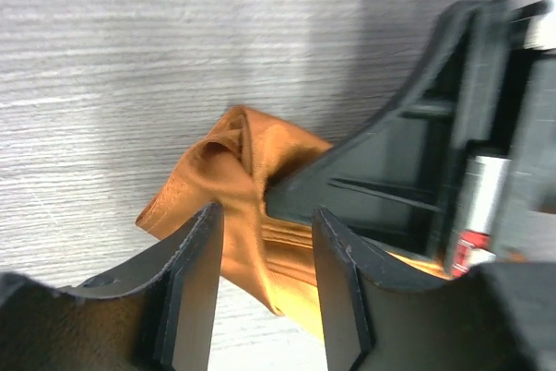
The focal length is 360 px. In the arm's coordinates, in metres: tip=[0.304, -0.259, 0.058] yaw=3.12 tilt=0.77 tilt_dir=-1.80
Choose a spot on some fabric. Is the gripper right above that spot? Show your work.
Fabric: at (252, 149)
Where the gripper would land: (250, 195)
Error right in the picture ≈ -0.002 m
Error up in the picture ≈ 0.026 m
Picture right, in the arm's axes = (cos(yaw), sin(yaw)) = (cos(3.12), sin(3.12)) = (-1.000, 0.022)
Picture up, in the arm's axes = (-sin(yaw), cos(yaw)) = (-0.022, -1.000)
Move = error right * picture right + error up * picture up = -0.002 * (-1.000, 0.022) + 0.026 * (-0.022, -1.000) = (0.001, -0.026) m
Target = tip + move = (0.304, -0.259) + (0.001, -0.026) = (0.305, -0.285) m
Distance to move = sqrt(0.001^2 + (-0.026)^2) = 0.026 m
Lined up (within 0.02 m)? 0.026 >= 0.02, so no
